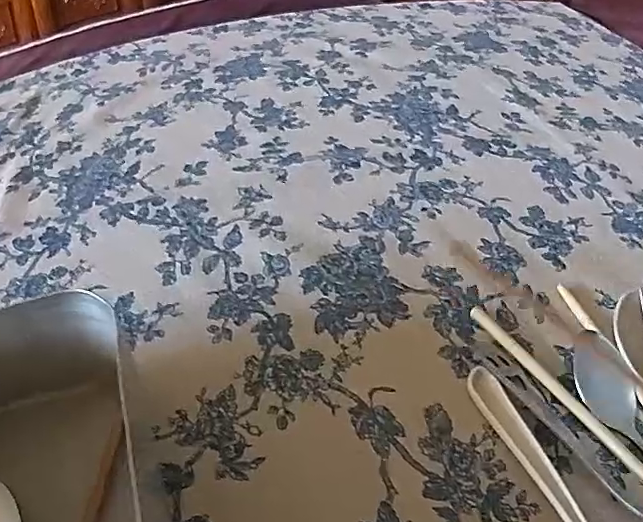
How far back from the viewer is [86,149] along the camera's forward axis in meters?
0.44

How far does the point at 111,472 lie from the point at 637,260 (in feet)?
0.94

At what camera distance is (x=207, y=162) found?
40.3 centimetres

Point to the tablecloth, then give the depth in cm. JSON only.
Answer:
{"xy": [318, 163], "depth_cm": 38.1}

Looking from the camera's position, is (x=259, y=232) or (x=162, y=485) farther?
(x=259, y=232)

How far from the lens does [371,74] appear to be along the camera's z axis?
506mm

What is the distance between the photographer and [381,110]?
45.2 cm

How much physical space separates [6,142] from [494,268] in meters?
0.41

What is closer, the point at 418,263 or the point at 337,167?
the point at 418,263

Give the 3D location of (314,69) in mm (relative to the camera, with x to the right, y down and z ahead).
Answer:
(-8, -168, 519)

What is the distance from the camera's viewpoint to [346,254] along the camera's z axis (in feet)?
1.05

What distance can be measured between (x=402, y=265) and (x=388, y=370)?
7.1 cm

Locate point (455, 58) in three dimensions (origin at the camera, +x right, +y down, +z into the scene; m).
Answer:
(0.118, -0.191, 0.539)

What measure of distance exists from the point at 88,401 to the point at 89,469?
0.110 ft

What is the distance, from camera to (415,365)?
260 mm

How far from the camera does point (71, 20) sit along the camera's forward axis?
3.754 ft

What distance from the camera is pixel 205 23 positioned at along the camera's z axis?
3.318ft

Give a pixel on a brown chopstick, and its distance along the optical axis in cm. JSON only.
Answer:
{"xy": [92, 520], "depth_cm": 20.7}
